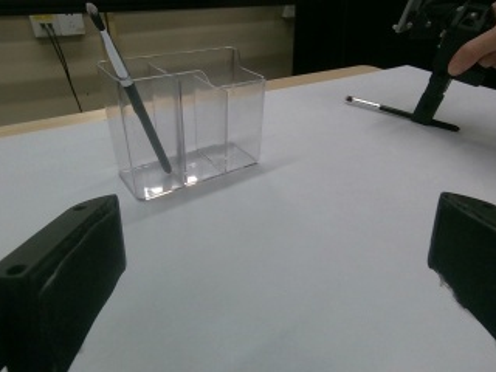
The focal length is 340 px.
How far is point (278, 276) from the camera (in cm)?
22.0
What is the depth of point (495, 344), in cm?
18.5
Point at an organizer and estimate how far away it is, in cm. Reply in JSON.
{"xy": [200, 93], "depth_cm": 26.0}
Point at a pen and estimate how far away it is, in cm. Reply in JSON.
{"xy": [113, 56], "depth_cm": 21.3}
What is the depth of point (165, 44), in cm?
150.2
